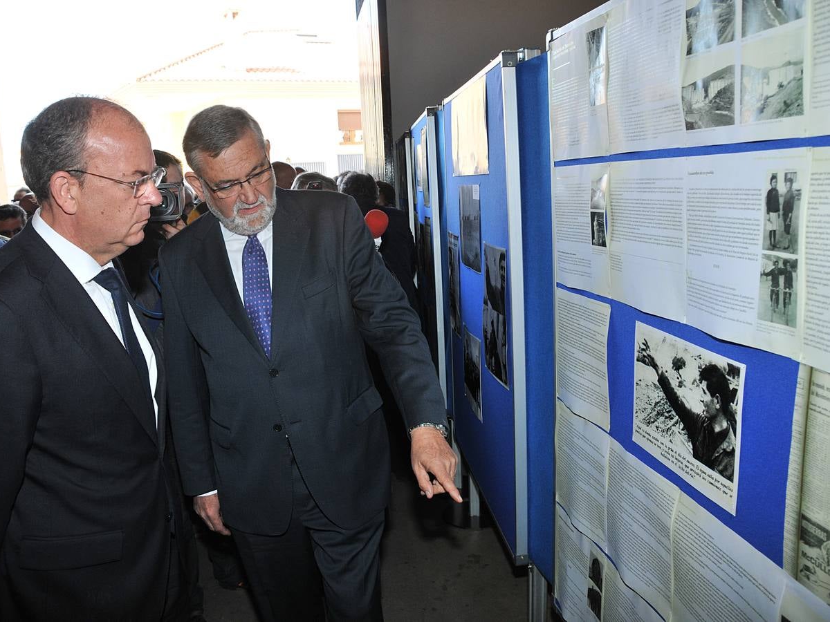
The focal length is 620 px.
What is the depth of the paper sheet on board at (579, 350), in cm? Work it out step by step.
Endpoints: (557, 287), (608, 431)
Physical size ≈ 39.8 cm
Size in pixels = √((608 - 557)² + (431 - 287)²) = 153 px
Distance = focal length × physical size / size in pixels = 620 × 39.8 / 153 = 161.3 cm
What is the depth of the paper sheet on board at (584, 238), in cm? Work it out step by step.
Endpoints: (580, 164), (582, 290)
Physical size ≈ 31.5 cm
Size in pixels = √((582 - 580)² + (290 - 164)²) = 126 px
Distance = focal length × physical size / size in pixels = 620 × 31.5 / 126 = 155.0 cm
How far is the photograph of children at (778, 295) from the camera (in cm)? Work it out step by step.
Endpoints: (779, 256), (777, 324)
Physical size ≈ 9.9 cm
Size in pixels = √((779 - 777)² + (324 - 256)²) = 68 px
Distance = focal length × physical size / size in pixels = 620 × 9.9 / 68 = 90.3 cm
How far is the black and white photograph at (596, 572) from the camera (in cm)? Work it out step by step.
Endpoints: (593, 553), (601, 591)
Physical size ≈ 10.4 cm
Size in pixels = √((601 - 593)² + (591 - 553)²) = 39 px
Distance = focal length × physical size / size in pixels = 620 × 10.4 / 39 = 165.3 cm
